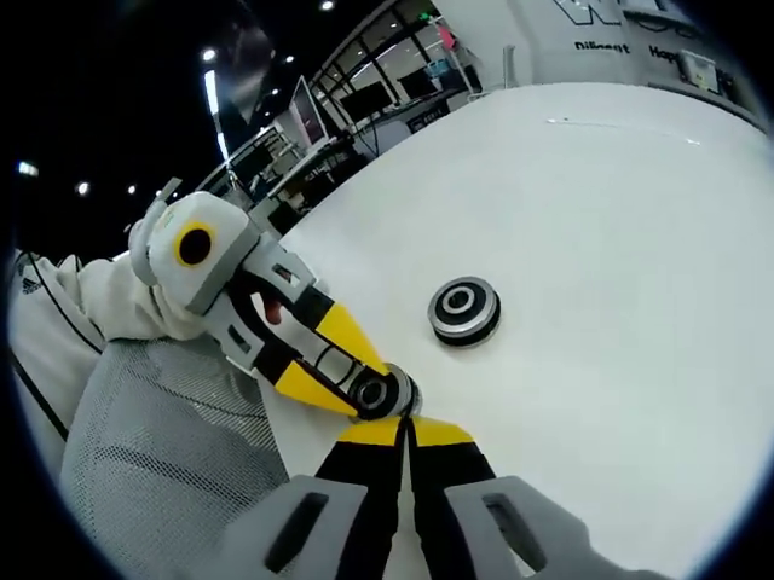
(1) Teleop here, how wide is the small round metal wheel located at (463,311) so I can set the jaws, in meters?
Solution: 0.042 m
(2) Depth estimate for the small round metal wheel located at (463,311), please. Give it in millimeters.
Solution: 139 mm
